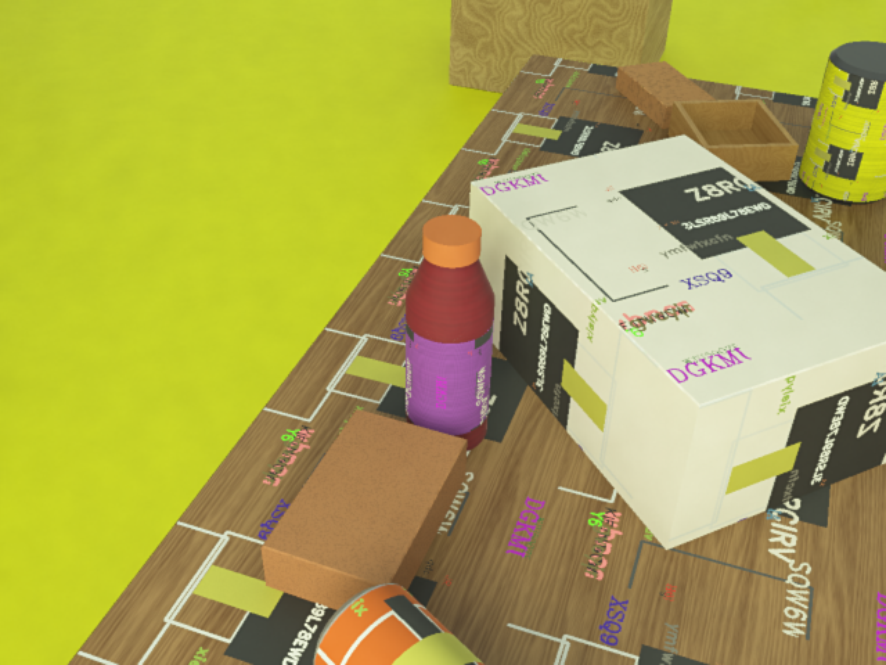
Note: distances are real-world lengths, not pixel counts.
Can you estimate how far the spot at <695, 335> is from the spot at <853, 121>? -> 36.5 cm.
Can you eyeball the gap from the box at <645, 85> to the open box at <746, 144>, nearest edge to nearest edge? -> 1.0 cm.
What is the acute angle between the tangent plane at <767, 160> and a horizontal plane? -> 90°.
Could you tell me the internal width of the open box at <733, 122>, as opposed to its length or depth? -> 7.0 cm.
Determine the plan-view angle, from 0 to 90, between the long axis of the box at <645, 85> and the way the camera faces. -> 20°.
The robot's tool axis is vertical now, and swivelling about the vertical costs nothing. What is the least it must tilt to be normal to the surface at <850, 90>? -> 90°.
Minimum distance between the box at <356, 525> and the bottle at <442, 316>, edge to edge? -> 1.2 cm.
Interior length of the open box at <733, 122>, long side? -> 8.1 cm.
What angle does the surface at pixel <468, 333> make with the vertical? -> 0°.
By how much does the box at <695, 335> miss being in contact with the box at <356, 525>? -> 7.1 cm.
